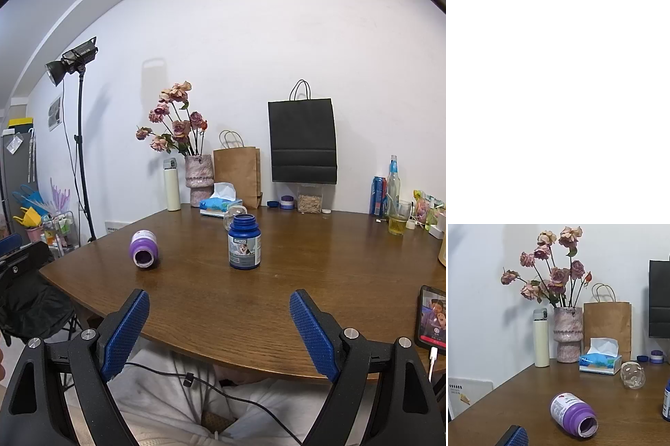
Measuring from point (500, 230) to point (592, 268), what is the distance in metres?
0.58

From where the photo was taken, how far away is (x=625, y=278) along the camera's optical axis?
90.4 cm

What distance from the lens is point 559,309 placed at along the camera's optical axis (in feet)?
2.92

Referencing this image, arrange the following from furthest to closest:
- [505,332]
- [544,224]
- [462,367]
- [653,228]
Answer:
[462,367]
[505,332]
[544,224]
[653,228]

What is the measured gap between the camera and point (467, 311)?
117.7cm

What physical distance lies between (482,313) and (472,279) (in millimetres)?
213

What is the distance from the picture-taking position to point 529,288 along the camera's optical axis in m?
0.82

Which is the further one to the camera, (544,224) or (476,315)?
(476,315)

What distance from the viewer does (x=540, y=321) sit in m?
0.84

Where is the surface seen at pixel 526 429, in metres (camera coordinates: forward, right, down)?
(0.392, -0.071, 0.180)

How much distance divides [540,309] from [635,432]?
0.61 m

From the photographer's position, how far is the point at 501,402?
0.53 metres

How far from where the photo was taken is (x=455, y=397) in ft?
4.26

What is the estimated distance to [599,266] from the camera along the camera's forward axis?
93.3 cm

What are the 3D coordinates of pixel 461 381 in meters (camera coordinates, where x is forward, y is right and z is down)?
(1.258, -0.647, 0.266)

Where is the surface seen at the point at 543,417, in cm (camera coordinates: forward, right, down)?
(43.7, -4.0, 17.4)

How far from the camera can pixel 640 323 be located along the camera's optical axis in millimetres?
907

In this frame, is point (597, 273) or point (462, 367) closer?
point (597, 273)

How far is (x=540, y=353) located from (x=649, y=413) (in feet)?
1.73

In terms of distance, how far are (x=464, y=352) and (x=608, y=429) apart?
109.4 centimetres

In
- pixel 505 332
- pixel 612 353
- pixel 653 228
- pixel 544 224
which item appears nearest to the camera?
pixel 612 353

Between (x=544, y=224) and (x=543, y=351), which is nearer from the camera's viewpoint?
(x=543, y=351)

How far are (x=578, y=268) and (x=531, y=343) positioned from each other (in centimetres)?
46.2
